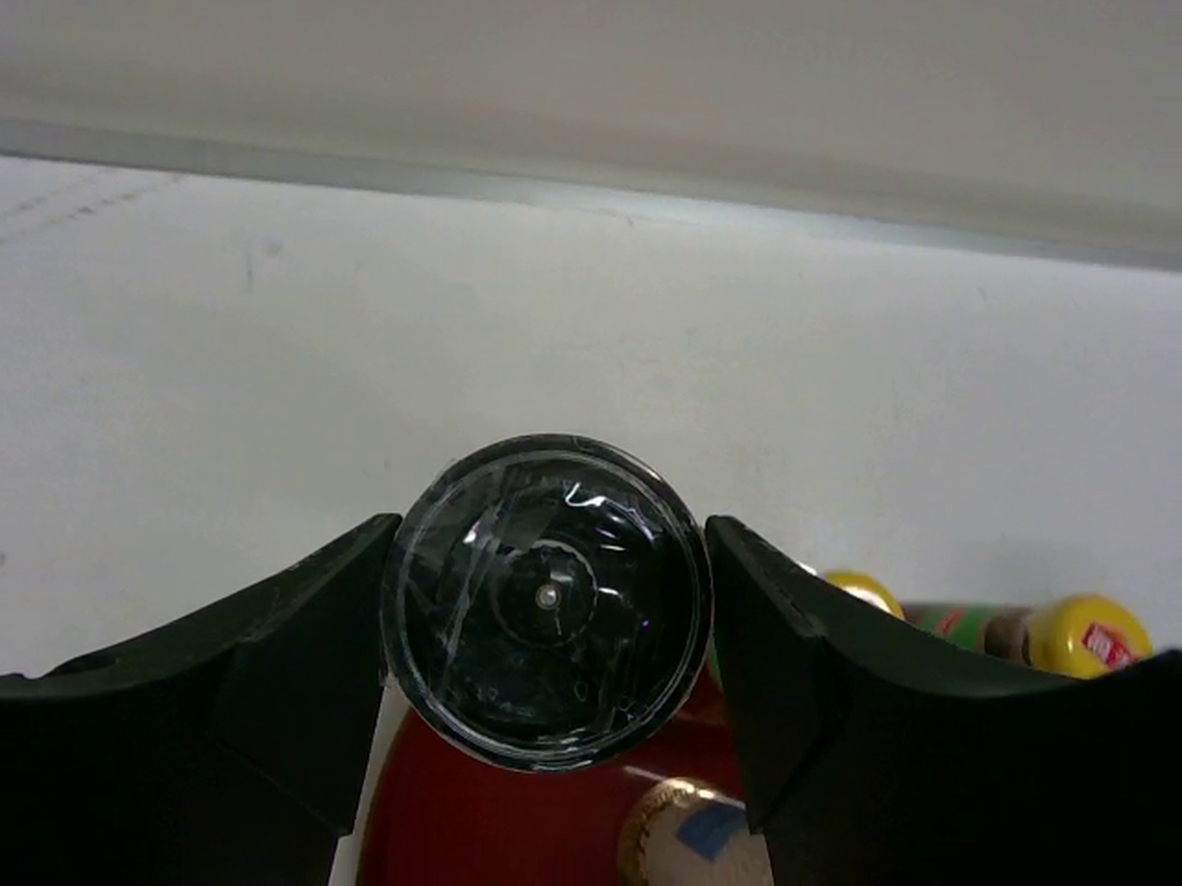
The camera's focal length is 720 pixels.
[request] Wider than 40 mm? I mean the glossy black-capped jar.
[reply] yes
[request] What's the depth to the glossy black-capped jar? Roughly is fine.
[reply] 133 mm
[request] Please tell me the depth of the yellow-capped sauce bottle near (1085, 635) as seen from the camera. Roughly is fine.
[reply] 203 mm
